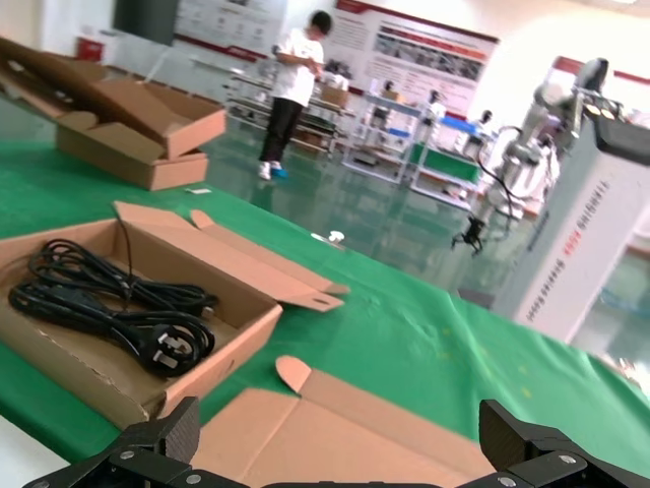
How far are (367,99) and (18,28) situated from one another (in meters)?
3.965

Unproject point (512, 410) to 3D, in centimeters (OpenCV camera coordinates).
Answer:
(22.7, 20.2, 48.2)

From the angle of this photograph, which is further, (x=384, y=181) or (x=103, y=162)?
(x=384, y=181)

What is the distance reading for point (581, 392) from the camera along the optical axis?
56.4cm

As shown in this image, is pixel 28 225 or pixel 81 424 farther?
pixel 28 225

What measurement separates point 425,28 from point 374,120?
121.7cm

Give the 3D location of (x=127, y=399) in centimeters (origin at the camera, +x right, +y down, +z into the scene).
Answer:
(-14.2, 11.0, 28.2)

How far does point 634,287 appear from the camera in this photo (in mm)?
4179

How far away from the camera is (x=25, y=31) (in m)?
4.425

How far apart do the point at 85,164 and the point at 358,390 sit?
0.730 metres

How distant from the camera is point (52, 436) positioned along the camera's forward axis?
285 mm

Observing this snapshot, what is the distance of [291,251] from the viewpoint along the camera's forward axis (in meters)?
0.729

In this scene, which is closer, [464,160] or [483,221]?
[483,221]

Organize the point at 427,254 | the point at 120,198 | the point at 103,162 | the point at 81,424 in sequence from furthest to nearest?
1. the point at 427,254
2. the point at 103,162
3. the point at 120,198
4. the point at 81,424

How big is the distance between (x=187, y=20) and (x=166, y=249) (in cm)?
566.4

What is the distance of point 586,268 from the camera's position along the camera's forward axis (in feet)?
4.493

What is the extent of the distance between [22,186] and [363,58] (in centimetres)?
490.4

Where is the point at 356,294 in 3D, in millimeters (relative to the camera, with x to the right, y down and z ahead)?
(49, 80, 648)

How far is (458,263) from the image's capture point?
9.758ft

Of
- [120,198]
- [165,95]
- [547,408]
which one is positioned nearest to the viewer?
[547,408]

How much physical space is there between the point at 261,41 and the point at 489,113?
2918mm

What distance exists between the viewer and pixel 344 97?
4.607 metres

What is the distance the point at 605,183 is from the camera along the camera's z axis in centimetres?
128.3
